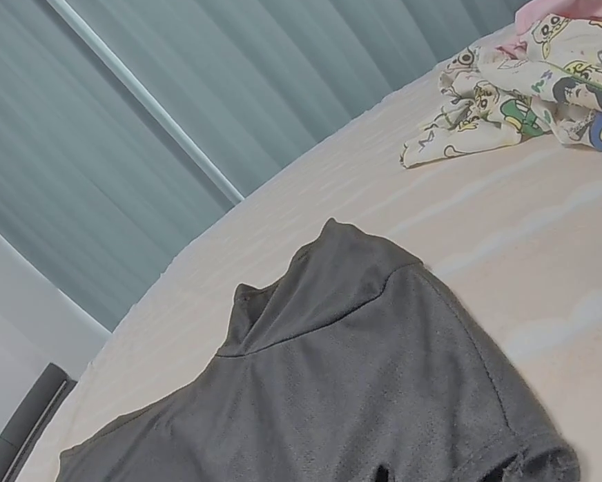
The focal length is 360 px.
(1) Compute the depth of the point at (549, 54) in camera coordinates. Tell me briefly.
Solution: Roughly 0.8 feet from the viewpoint.
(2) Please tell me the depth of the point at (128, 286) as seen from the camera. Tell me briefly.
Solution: Maybe 7.3 feet.
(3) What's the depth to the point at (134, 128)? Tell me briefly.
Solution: The depth is 5.7 feet.
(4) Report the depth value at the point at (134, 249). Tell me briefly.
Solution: 6.8 feet, roughly.
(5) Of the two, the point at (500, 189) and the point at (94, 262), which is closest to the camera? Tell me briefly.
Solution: It looks like the point at (500, 189) is nearer.
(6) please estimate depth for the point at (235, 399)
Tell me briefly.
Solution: 0.7 feet from the camera.
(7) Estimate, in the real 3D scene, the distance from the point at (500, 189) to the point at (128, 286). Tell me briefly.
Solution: Around 7.8 feet.
